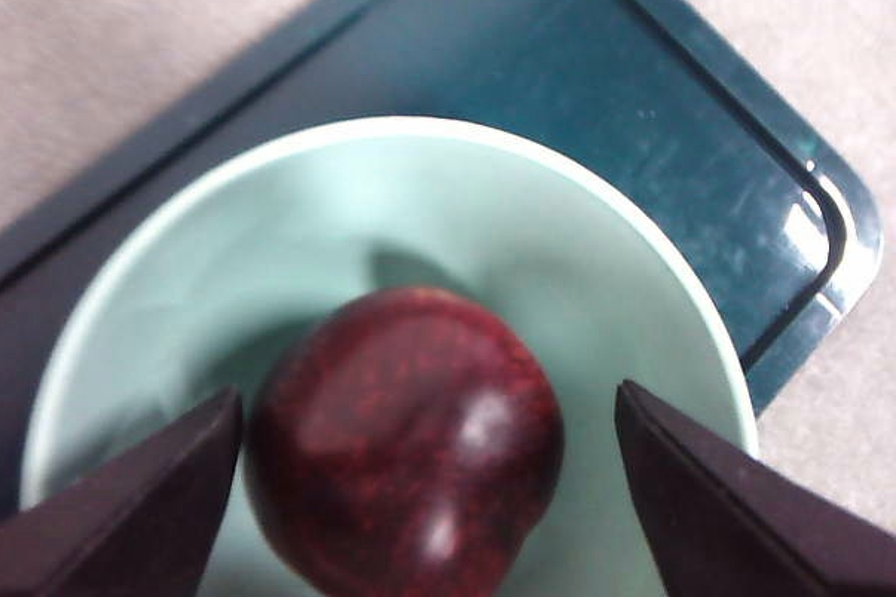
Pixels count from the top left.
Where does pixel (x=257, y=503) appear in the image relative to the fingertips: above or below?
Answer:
In the image, pixel (x=257, y=503) is below the fingertips.
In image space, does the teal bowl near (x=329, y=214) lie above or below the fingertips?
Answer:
In the picture, the teal bowl near (x=329, y=214) is above the fingertips.
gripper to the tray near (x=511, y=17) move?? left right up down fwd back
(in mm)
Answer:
Along the gripper's own axes, the tray is offset from the fingertips by 22 millimeters to the right, 63 millimeters up and 103 millimeters forward.
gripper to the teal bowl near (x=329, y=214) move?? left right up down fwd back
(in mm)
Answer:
Along the gripper's own axes, the teal bowl is offset from the fingertips by 23 millimeters to the left, 25 millimeters up and 35 millimeters forward.
